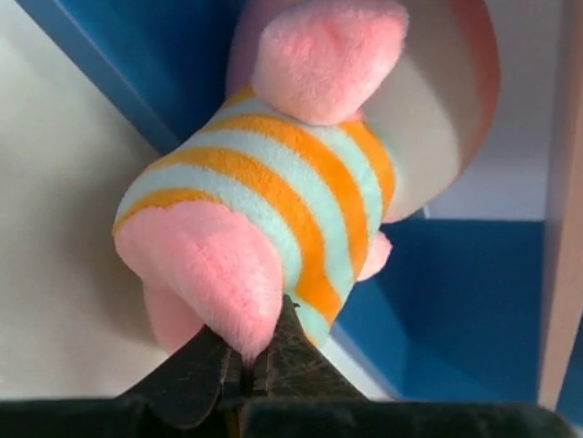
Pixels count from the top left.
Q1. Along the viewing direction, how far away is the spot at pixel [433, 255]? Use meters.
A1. 0.564 meters, roughly.

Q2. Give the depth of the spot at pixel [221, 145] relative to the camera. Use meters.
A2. Looks like 0.129 meters.

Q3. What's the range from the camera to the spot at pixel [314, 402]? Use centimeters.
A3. I'd say 3.4 centimeters.

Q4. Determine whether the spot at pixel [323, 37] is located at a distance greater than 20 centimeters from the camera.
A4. No

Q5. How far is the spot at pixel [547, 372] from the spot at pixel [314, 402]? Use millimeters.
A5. That's roughly 352 millimeters.

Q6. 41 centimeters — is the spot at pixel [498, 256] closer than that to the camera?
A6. No

